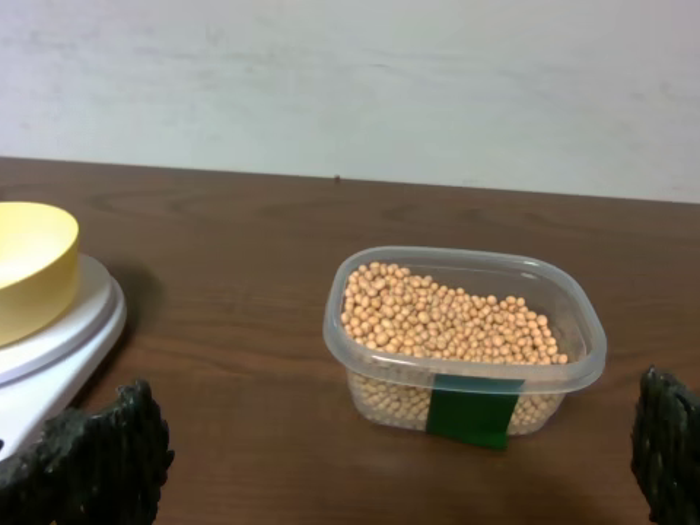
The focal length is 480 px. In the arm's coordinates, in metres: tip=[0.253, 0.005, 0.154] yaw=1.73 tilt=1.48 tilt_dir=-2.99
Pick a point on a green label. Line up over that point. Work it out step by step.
Green label: pixel (468, 414)
Where the gripper would land: below the picture
Gap right in the picture ≈ 0.052 m
Gap up in the picture ≈ 0.122 m
Picture right, in the arm's axes = (cos(yaw), sin(yaw)) = (cos(1.73), sin(1.73)) = (-0.159, 0.987)
Picture up, in the arm's axes = (-sin(yaw), cos(yaw)) = (-0.987, -0.159)
Move = gap right × picture right + gap up × picture up = 0.052 × (-0.159, 0.987) + 0.122 × (-0.987, -0.159) = (-0.129, 0.032) m
Goal = tip + move = (0.253, 0.005) + (-0.129, 0.032) = (0.124, 0.037) m
Distance to move = √((-0.129)² + 0.032²) = 0.133 m
Lined up already (within 0.02 m)? 0.133 ≥ 0.02, so no
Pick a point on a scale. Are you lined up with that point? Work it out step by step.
Scale: pixel (2, 388)
Where the gripper would land: below the picture
Gap right in the picture ≈ -0.212 m
Gap up in the picture ≈ 0.128 m
Picture right, in the arm's axes = (cos(yaw), sin(yaw)) = (cos(1.73), sin(1.73)) = (-0.159, 0.987)
Picture up, in the arm's axes = (-sin(yaw), cos(yaw)) = (-0.987, -0.159)
Move = gap right × picture right + gap up × picture up = -0.212 × (-0.159, 0.987) + 0.128 × (-0.987, -0.159) = (-0.093, -0.230) m
Goal = tip + move = (0.253, 0.005) + (-0.093, -0.230) = (0.160, -0.225) m
Distance to move = √((-0.093)² + (-0.230)²) = 0.248 m
Lined up (within 0.02 m)? 0.248 ≥ 0.02, so no
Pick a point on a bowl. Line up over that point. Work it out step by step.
Bowl: pixel (2, 245)
Where the gripper would land: below the picture
Gap right in the picture ≈ -0.262 m
Gap up in the picture ≈ 0.218 m
Picture right, in the arm's axes = (cos(yaw), sin(yaw)) = (cos(1.73), sin(1.73)) = (-0.159, 0.987)
Picture up, in the arm's axes = (-sin(yaw), cos(yaw)) = (-0.987, -0.159)
Move = gap right × picture right + gap up × picture up = -0.262 × (-0.159, 0.987) + 0.218 × (-0.987, -0.159) = (-0.174, -0.293) m
Goal = tip + move = (0.253, 0.005) + (-0.174, -0.293) = (0.079, -0.288) m
Distance to move = √((-0.174)² + (-0.293)²) = 0.341 m
Lined up already (within 0.02 m)? 0.341 ≥ 0.02, so no
